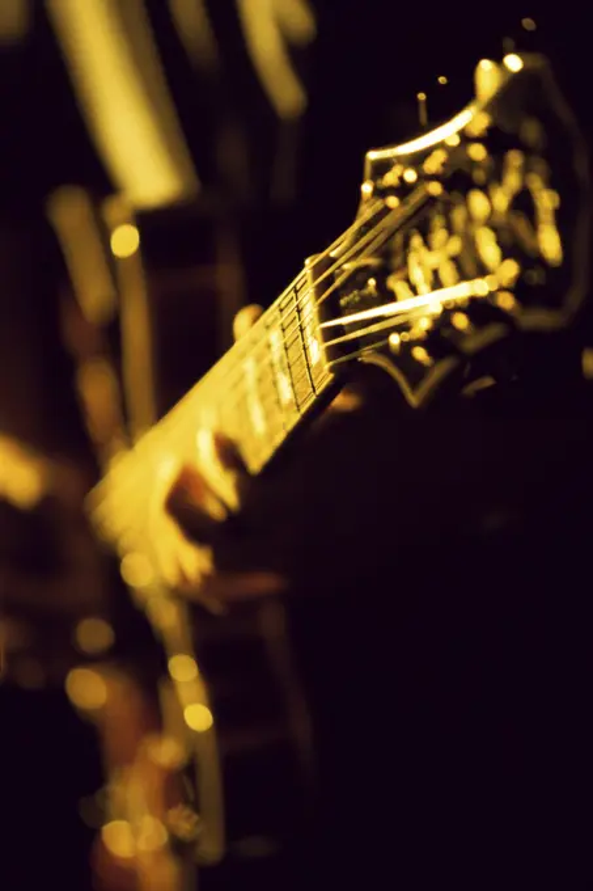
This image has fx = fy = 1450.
Farther one, the electric guitar or the fretboard?
a) the electric guitar
b) the fretboard
=> b) the fretboard
